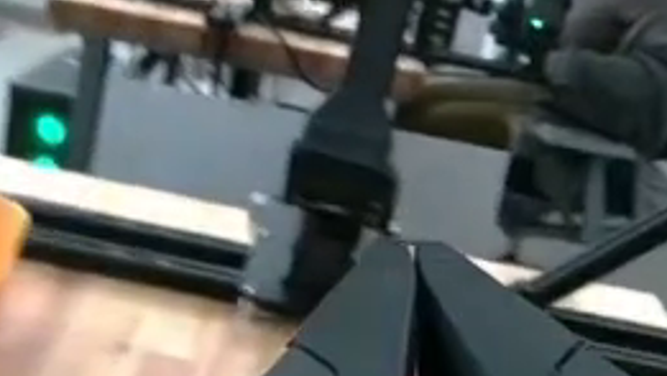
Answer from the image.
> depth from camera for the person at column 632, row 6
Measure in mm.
Somewhere near 1763 millimetres.
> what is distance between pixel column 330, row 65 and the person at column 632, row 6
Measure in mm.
About 678 millimetres.
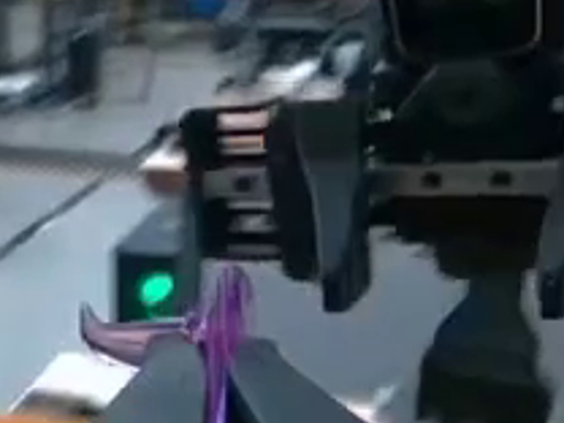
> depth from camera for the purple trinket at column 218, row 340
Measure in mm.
Somewhere near 100 millimetres.
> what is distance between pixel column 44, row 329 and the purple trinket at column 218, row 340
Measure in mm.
About 2840 millimetres.
